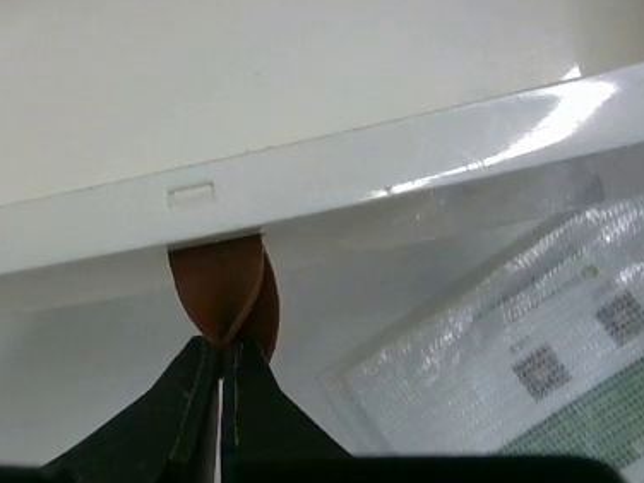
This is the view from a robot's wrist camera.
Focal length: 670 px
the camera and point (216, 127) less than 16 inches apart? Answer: yep
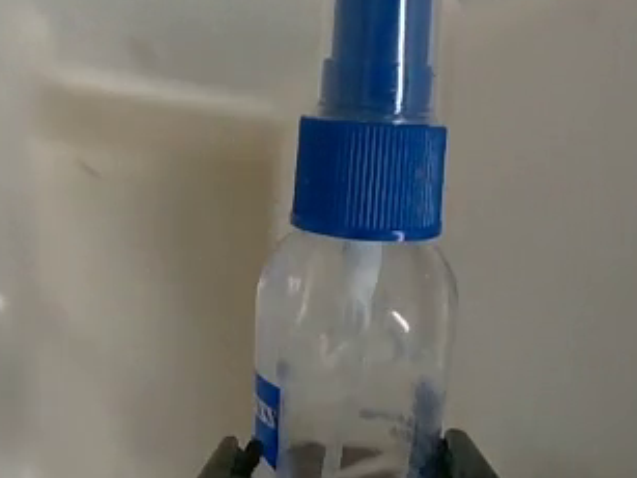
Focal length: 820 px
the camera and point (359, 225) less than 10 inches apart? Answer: yep
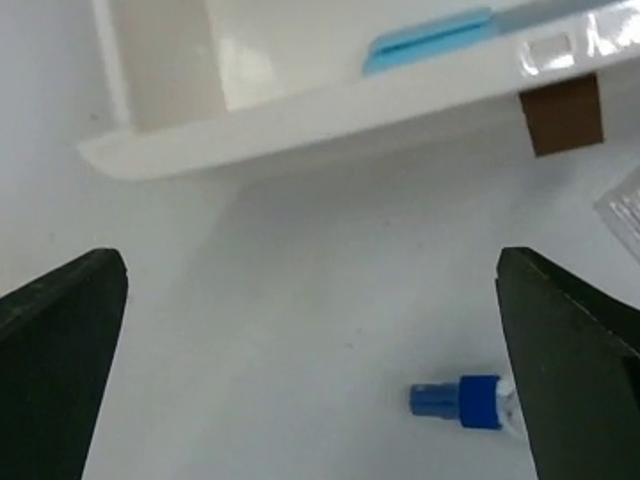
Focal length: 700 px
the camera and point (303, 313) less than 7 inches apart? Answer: nope
